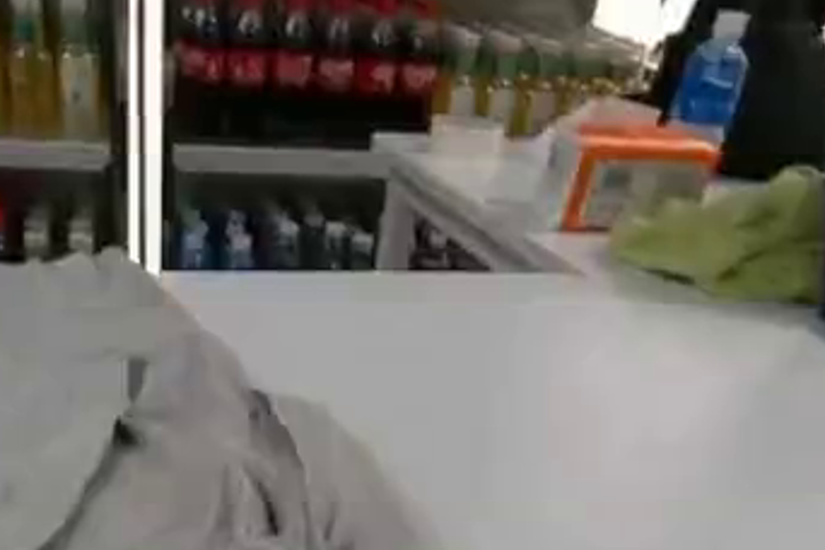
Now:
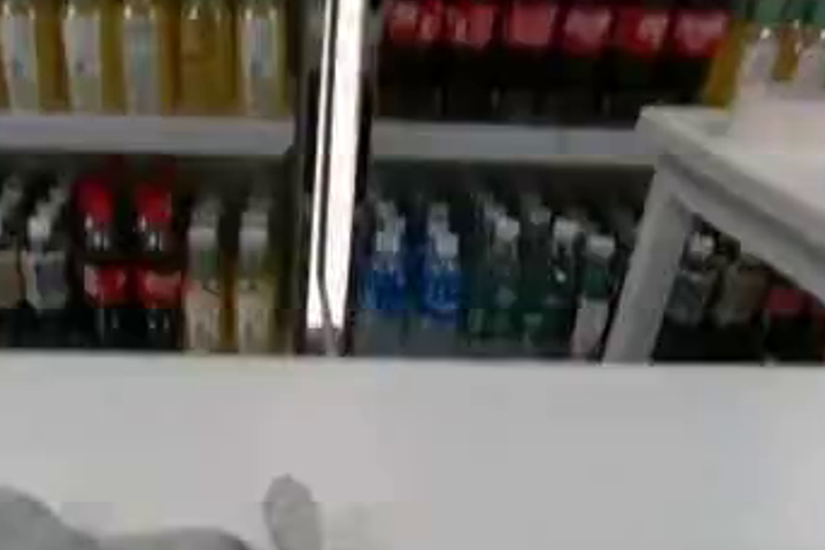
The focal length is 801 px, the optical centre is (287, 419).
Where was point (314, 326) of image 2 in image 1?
hidden
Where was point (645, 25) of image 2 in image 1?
[378, 71]
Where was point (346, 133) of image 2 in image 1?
[152, 153]
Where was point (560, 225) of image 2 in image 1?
[331, 226]
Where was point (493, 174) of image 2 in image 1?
[274, 188]
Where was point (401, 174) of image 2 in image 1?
[201, 187]
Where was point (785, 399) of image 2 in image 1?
[390, 286]
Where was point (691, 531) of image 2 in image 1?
[316, 335]
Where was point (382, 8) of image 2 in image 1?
[174, 52]
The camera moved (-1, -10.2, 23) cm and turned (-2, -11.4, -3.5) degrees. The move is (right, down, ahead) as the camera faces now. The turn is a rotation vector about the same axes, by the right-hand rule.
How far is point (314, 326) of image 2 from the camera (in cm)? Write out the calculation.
In image 1: hidden, so can't triangulate
Estimated depth ≈ 106.7 cm
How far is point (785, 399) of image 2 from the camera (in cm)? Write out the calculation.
In image 1: (390, 286)
Lens distortion: small
With the camera's turn undone = (390, 286) rotated by (2, 11.4, 3.5) degrees = (569, 262)
Shift in x = 569 - 785 = -216 px
Pixels from centre = 569 - 287 = 282 px
Depth = (focal length × move right - pixels from centre × move ahead) / shift = (801 × (-1) - 282 × 23) / (-216) = (-801 - 6486) / (-216) = -7287 / (-216) = 33.7 cm
